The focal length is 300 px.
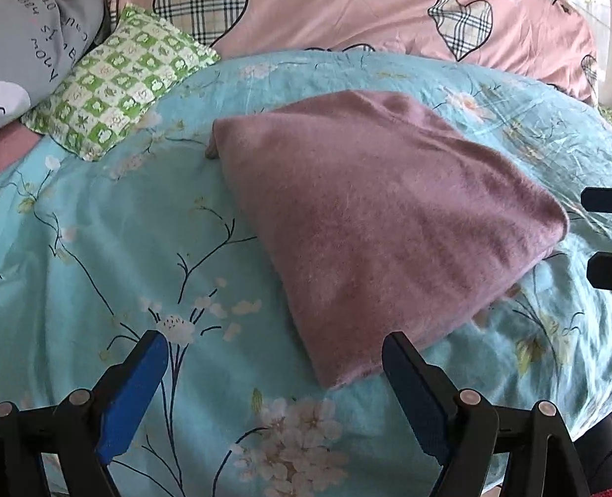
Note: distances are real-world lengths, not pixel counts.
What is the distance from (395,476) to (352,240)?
0.452 ft

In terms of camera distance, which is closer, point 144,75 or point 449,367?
point 449,367

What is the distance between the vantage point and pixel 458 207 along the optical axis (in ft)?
0.604

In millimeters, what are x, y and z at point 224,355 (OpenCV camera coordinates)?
(-47, 63, 164)

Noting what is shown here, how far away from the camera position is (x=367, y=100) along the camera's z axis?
0.305 metres

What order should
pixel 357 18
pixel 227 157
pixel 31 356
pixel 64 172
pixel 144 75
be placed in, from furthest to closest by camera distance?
pixel 357 18 → pixel 144 75 → pixel 64 172 → pixel 227 157 → pixel 31 356

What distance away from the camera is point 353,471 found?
131mm

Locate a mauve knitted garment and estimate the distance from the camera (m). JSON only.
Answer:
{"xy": [384, 226], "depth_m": 0.174}

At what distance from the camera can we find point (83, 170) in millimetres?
332

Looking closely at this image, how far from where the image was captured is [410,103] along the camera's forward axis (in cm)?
29.5

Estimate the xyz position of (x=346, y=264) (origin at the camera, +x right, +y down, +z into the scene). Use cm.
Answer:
(2.2, 0.9, 16.5)

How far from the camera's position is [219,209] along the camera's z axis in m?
0.259

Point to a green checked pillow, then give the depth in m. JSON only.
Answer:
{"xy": [123, 83], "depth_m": 0.401}

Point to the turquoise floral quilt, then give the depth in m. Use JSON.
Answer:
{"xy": [84, 275], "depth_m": 0.193}

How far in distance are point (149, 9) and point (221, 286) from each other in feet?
2.122

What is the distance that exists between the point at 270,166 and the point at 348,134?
0.077 metres

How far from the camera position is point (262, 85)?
0.468m

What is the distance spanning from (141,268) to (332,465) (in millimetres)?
186

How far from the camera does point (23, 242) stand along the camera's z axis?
0.694 feet

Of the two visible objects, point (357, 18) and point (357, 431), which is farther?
point (357, 18)
